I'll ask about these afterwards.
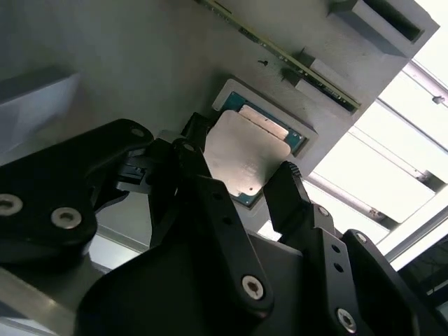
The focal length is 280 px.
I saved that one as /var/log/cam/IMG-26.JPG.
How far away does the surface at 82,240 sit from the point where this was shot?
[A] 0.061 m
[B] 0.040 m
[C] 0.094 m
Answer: A
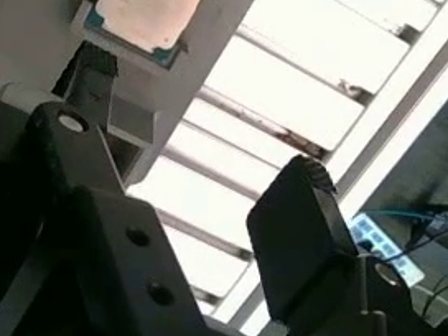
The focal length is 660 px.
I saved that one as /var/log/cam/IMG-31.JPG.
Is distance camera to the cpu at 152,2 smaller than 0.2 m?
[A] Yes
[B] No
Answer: B
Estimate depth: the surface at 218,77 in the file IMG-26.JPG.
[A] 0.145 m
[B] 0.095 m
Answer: A
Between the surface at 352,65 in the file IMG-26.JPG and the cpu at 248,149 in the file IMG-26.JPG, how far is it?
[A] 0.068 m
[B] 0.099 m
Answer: A
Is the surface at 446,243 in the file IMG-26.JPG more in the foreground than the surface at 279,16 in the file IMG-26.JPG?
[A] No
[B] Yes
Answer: A
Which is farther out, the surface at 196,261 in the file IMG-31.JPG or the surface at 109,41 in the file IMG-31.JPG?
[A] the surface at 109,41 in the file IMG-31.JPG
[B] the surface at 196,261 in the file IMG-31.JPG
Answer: B
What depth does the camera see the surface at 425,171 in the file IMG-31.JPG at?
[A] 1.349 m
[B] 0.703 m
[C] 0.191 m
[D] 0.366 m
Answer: A
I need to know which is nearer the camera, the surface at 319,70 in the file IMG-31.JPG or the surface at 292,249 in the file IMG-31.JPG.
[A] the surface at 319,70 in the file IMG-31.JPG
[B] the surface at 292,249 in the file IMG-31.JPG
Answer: B
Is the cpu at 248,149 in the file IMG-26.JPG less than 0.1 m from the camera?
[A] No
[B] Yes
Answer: A
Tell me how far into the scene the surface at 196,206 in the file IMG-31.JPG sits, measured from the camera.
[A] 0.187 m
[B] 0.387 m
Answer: B
